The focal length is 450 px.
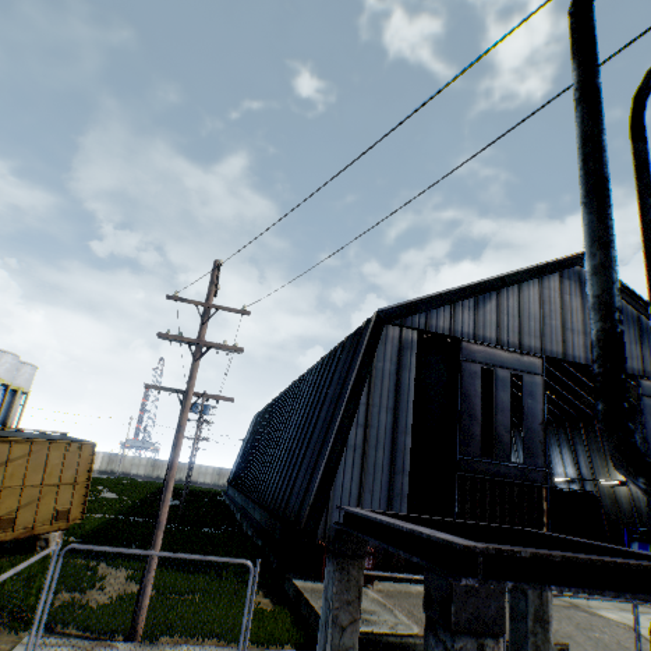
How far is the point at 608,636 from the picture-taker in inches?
558

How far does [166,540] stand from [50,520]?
6.16 metres

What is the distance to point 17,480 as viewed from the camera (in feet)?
50.3

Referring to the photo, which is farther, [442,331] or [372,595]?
[442,331]

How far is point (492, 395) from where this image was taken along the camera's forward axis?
21657 mm

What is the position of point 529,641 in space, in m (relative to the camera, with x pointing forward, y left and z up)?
(4.57, -2.09, -3.26)

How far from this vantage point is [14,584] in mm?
12145

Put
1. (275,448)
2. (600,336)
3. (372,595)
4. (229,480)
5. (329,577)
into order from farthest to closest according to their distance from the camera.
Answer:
(229,480) → (275,448) → (372,595) → (329,577) → (600,336)

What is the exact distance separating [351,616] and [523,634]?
6.31 feet

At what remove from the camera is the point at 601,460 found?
35191mm

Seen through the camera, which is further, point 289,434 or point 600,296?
point 289,434

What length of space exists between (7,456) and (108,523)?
35.4 ft

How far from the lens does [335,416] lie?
769 inches

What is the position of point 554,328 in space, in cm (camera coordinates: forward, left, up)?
(2319, -1177, -18)

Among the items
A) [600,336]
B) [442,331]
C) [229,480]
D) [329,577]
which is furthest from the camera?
[229,480]

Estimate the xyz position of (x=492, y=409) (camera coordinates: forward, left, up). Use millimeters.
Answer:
(21442, -8001, -4040)

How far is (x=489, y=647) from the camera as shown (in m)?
2.36

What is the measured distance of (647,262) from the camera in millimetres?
2407

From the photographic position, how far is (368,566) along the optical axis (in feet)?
52.0

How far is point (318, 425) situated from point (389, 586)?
25.4ft

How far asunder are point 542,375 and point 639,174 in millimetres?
21475

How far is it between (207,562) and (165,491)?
8168 millimetres

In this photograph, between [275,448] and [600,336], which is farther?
[275,448]
